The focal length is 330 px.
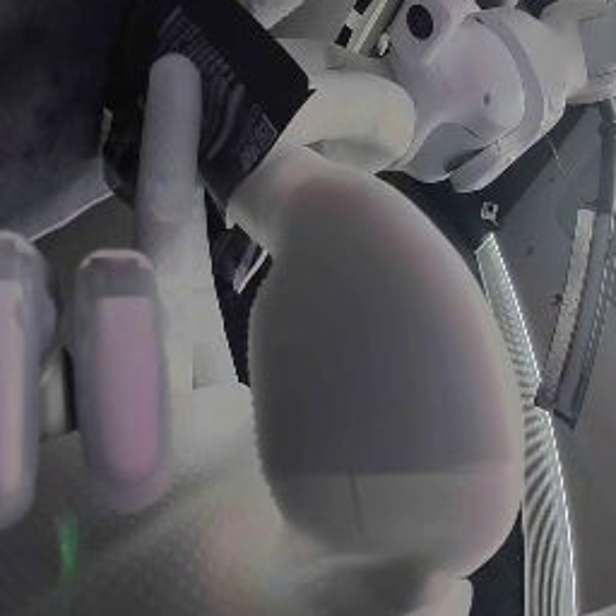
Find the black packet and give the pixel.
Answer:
(210,80)

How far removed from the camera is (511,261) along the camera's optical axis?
7.903 feet

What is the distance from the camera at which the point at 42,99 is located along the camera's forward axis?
0.362ft

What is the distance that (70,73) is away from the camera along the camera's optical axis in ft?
0.386

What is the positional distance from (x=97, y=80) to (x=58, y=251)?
12.1cm

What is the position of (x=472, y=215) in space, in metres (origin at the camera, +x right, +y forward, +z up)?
(1.527, 2.748, 0.615)

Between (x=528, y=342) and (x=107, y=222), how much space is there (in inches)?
90.74

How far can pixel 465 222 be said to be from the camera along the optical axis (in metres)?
2.759

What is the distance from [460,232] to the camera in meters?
2.777

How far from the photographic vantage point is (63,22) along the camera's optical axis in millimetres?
94

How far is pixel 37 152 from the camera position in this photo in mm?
127

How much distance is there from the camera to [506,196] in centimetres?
270.8

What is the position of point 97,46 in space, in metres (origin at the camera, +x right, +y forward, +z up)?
(-0.111, 0.123, 0.111)
